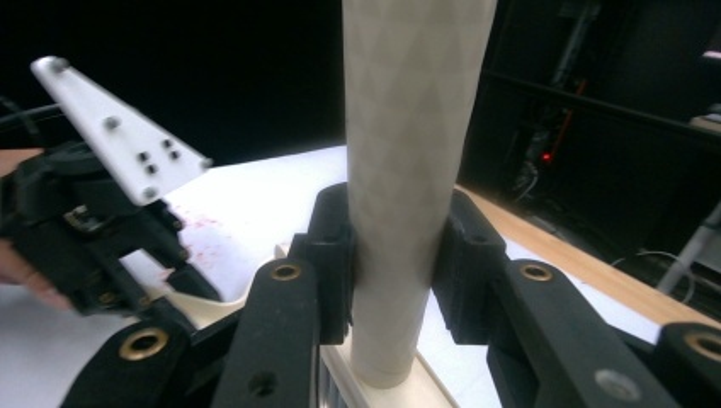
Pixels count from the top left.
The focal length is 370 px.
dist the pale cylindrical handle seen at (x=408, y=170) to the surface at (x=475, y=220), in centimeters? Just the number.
2.4
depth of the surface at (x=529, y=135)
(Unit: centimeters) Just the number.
172.9
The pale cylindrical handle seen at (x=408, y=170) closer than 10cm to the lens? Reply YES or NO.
YES
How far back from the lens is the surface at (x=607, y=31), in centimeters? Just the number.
156.2
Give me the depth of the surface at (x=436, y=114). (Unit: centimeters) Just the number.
6.5
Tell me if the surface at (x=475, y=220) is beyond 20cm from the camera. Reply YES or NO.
NO
